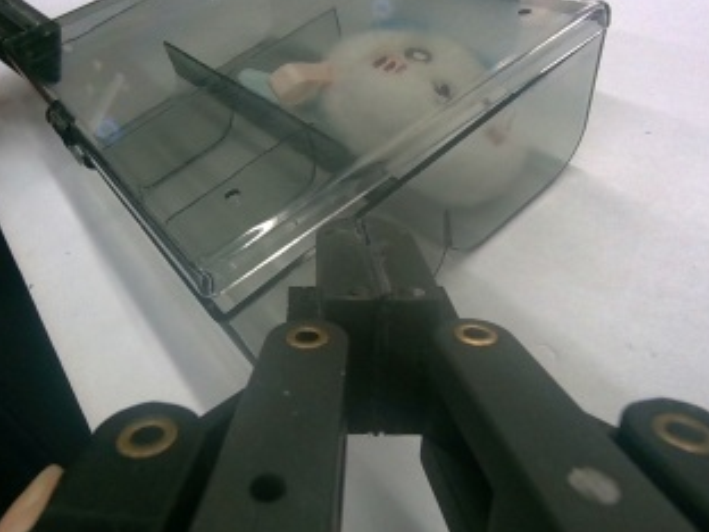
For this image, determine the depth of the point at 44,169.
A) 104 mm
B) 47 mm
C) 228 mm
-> C
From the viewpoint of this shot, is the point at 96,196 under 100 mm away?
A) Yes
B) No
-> B
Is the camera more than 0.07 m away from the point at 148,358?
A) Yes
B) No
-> A
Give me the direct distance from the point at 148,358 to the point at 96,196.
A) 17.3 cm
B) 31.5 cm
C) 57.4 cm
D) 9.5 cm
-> D
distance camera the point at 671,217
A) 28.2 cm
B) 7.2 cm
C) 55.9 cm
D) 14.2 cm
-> D
